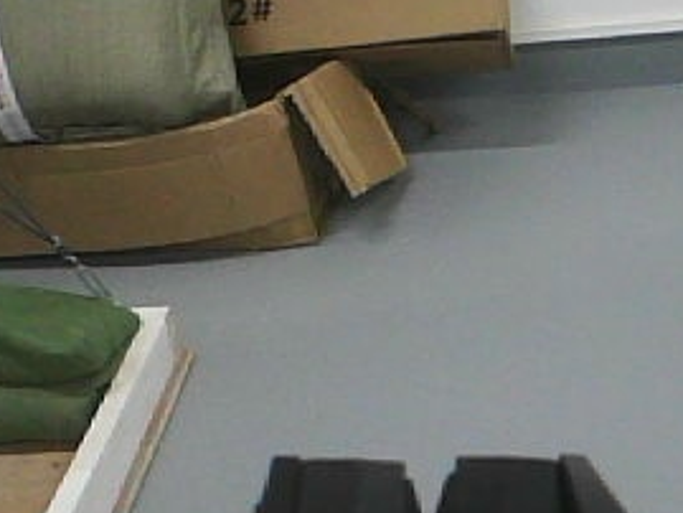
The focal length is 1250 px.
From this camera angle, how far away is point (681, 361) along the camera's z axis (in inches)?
64.27

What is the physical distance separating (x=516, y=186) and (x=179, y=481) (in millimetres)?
841

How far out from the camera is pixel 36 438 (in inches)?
64.44

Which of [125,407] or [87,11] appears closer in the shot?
[125,407]

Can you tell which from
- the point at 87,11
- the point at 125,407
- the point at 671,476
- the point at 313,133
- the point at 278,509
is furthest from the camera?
the point at 313,133

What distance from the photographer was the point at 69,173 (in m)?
1.986

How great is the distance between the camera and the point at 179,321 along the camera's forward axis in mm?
1920

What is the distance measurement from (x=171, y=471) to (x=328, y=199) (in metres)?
0.681

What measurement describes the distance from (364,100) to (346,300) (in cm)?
42.6

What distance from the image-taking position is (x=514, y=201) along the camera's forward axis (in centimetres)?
209.2

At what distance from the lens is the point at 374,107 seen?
7.124ft

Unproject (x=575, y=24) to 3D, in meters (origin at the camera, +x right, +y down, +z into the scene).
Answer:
(0.448, -0.447, 2.382)

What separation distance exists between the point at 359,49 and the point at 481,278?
18.94 inches

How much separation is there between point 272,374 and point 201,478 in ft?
0.726

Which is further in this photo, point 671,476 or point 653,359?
point 653,359

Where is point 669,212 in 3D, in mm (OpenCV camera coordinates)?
(523, -70, 1979)

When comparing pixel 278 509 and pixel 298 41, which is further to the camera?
pixel 298 41

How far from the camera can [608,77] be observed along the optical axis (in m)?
2.414

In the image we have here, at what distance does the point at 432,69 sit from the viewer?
2.171m

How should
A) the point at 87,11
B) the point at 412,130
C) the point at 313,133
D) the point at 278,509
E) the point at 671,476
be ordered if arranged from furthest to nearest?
the point at 412,130 > the point at 313,133 > the point at 87,11 > the point at 671,476 > the point at 278,509

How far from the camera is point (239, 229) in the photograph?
2.022 m

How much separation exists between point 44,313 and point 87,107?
407mm

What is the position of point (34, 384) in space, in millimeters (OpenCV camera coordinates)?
(-382, 160, 1620)
